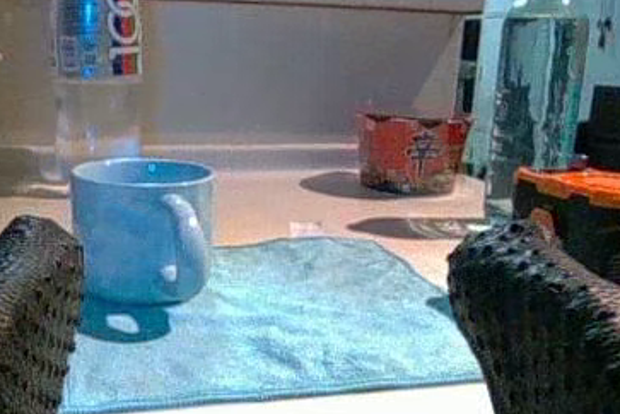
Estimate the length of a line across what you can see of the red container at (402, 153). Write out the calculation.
Actual span ~ 9.5 cm
Edge pixels: (360, 152), (464, 156)
Span in pixels = sqrt((464 - 360)**2 + (156 - 152)**2) = 104 px
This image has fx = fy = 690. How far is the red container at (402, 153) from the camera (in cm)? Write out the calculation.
Depth = focal length * actual span / span in pixels = 690 * 9.5 / 104 = 63.0 cm
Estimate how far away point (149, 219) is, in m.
0.340
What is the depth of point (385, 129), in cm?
63.3
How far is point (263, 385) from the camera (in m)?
0.271
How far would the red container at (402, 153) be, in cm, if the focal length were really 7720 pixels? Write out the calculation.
Depth = focal length * actual span / span in pixels = 7720 * 9.5 / 104 = 705.2 cm
